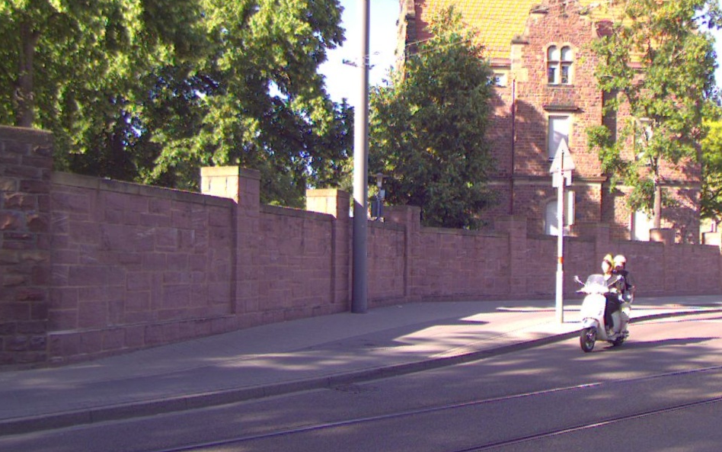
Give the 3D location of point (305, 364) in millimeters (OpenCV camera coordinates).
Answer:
(-692, 1680, 9373)

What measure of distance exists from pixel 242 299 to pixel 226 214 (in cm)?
147

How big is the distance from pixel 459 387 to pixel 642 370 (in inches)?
122

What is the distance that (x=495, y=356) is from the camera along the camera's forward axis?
11130 mm

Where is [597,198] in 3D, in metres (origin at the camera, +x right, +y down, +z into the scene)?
(13.92, -1.52, 44.16)

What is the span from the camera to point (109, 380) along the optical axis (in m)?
7.97

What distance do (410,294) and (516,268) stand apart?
15.8 feet

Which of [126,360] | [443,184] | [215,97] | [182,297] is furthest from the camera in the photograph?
[215,97]

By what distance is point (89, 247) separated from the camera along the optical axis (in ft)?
32.2

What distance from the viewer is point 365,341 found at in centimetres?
1157

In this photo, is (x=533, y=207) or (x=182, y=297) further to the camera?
(x=533, y=207)

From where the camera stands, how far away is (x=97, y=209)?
9924 mm

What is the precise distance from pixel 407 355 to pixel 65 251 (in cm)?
473

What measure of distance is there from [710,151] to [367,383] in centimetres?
5972

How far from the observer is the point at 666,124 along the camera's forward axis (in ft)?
124

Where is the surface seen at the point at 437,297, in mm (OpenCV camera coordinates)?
(2166, 1948, 21082)

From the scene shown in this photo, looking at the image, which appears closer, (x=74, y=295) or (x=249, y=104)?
(x=74, y=295)

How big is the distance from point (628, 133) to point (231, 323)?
37121 mm

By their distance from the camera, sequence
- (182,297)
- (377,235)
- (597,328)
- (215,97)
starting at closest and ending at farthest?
(182,297) → (597,328) → (377,235) → (215,97)

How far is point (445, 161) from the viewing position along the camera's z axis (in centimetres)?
2569

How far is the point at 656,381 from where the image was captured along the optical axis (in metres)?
9.17

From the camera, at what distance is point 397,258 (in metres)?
20.9
